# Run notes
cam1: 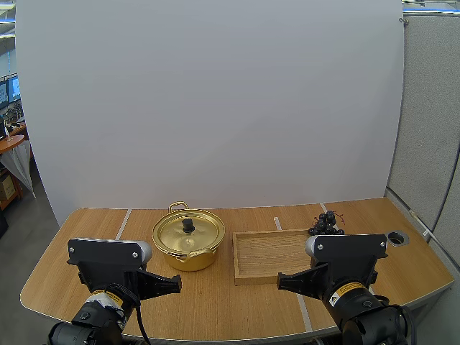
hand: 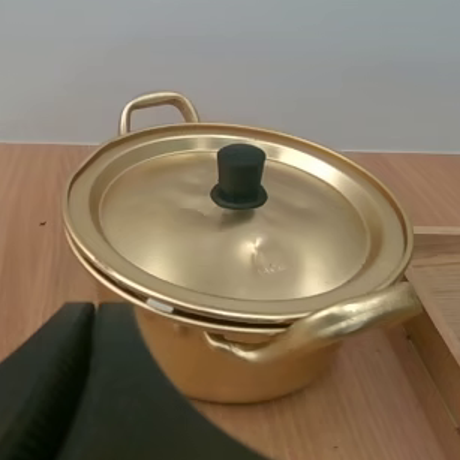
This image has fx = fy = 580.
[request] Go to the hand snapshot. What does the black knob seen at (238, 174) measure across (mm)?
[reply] approximately 21 mm
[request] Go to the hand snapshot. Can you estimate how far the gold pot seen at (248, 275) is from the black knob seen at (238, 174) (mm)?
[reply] approximately 51 mm
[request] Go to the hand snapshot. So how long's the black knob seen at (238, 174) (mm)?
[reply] approximately 33 mm
